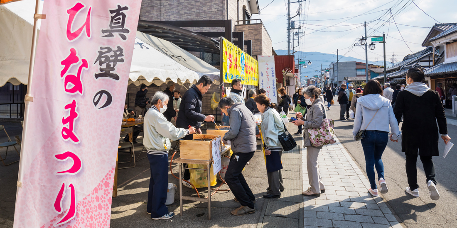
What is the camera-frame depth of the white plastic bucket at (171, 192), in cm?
421.1
